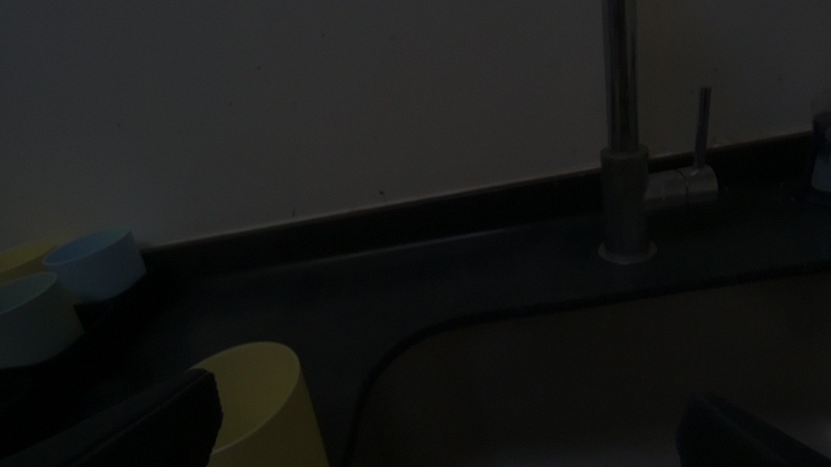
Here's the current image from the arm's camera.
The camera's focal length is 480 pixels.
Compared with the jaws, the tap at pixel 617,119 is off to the right.
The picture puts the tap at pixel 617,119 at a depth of 36.6cm.
